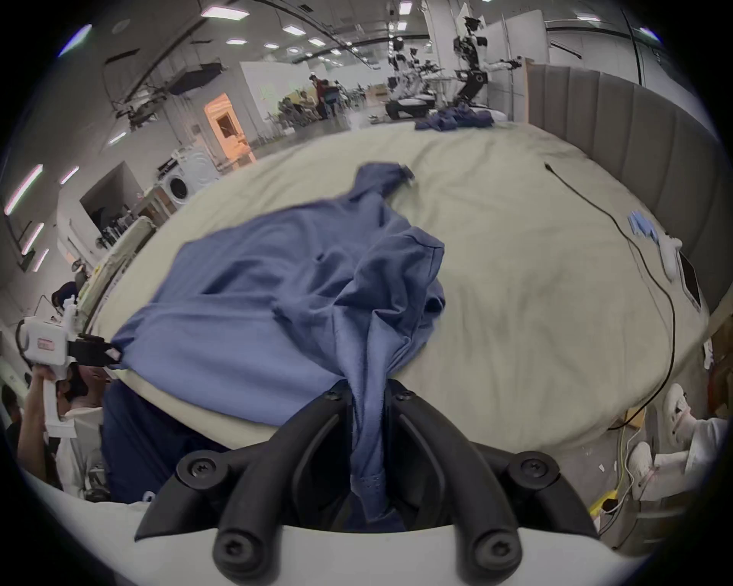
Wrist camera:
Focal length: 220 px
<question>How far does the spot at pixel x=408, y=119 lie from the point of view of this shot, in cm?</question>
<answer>298.1 cm.</answer>
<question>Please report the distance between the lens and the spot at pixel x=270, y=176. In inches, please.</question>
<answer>26.3 in.</answer>
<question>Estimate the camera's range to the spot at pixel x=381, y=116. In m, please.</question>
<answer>3.333 m.</answer>
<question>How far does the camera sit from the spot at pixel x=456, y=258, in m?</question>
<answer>0.250 m.</answer>
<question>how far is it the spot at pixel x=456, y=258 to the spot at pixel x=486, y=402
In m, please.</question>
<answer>0.168 m.</answer>
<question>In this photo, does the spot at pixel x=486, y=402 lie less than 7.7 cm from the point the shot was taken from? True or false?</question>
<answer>False.</answer>
